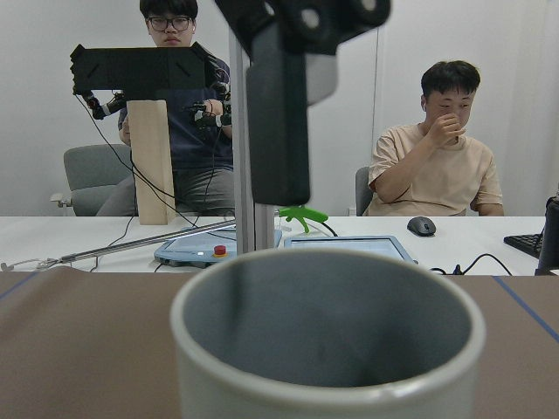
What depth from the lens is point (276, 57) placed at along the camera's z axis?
17.3 cm

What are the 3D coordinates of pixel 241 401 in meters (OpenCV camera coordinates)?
(-0.009, 0.042, 0.088)

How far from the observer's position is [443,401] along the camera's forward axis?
9.4 centimetres

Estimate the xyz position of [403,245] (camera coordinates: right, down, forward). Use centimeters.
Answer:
(33.8, 10.3, 110.7)

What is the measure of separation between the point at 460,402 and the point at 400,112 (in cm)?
255.5

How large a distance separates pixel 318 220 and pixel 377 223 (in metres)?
0.22

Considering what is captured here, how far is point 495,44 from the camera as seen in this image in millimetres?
2375

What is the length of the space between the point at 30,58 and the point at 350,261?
291.2cm

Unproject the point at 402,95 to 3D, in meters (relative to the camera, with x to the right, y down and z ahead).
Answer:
(0.739, -0.685, 2.454)

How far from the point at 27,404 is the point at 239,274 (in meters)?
0.40

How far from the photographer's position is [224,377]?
8.9cm

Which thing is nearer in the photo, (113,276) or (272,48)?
(272,48)

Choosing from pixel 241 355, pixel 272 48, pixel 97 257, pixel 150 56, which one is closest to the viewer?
pixel 241 355

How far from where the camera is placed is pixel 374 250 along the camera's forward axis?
0.99 metres

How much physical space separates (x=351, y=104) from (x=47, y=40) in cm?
186.7

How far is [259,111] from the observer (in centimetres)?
18.8

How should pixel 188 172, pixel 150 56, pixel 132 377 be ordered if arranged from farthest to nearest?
pixel 188 172, pixel 150 56, pixel 132 377

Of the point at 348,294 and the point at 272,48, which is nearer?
the point at 348,294

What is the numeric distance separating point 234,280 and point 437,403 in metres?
0.07

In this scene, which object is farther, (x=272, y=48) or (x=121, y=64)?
(x=121, y=64)

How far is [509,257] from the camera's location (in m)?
1.02

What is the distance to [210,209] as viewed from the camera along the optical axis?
5.063 feet

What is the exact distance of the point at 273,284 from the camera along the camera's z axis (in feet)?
0.49
